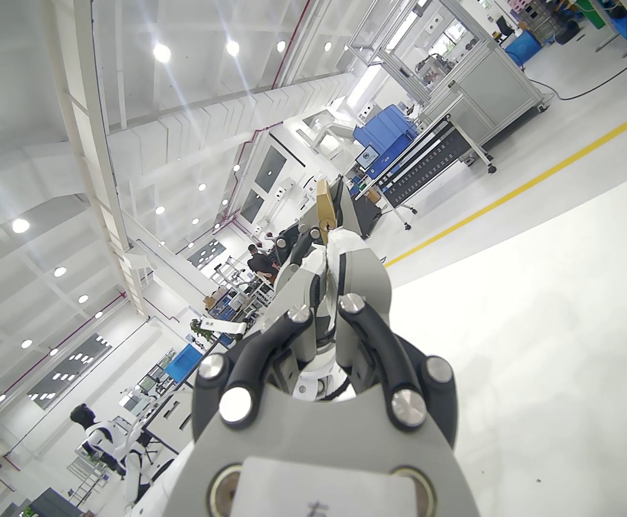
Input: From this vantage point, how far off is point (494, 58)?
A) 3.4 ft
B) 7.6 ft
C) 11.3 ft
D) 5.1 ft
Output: B
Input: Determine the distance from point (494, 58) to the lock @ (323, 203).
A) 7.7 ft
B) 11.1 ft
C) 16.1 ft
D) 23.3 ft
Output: B
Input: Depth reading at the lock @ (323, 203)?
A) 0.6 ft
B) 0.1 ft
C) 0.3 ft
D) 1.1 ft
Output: A
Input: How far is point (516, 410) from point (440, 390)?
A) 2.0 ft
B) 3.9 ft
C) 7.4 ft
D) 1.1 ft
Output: D
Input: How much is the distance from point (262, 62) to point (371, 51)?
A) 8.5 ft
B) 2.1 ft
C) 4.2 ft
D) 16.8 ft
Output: A
